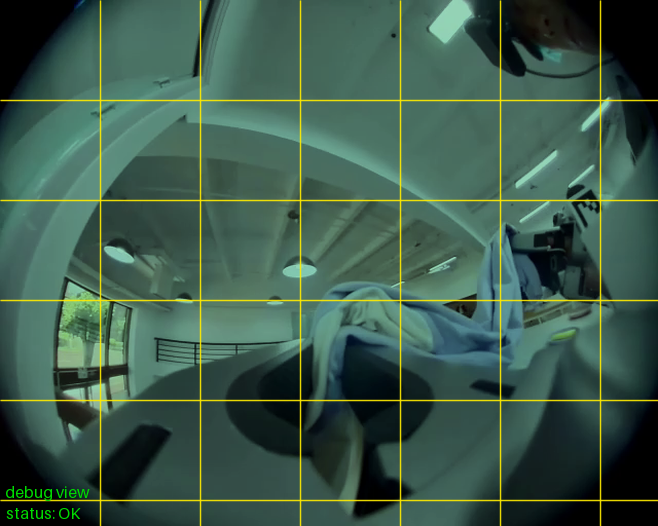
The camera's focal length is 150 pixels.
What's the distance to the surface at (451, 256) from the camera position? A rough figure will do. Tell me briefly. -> About 5.1 metres from the camera.
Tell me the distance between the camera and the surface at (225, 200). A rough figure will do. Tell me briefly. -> Looks like 2.5 metres.
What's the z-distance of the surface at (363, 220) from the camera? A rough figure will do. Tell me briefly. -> Roughly 3.8 metres.
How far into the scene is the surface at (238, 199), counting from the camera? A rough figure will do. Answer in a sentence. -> That's 2.6 metres.
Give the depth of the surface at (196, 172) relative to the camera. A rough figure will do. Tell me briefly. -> Depth: 1.8 metres.
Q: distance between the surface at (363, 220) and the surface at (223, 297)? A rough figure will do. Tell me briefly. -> roughly 5.3 metres
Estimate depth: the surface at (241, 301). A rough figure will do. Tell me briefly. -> Roughly 5.1 metres.
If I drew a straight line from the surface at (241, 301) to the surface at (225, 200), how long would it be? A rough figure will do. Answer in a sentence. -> I get 3.8 metres.
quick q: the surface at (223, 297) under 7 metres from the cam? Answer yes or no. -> yes
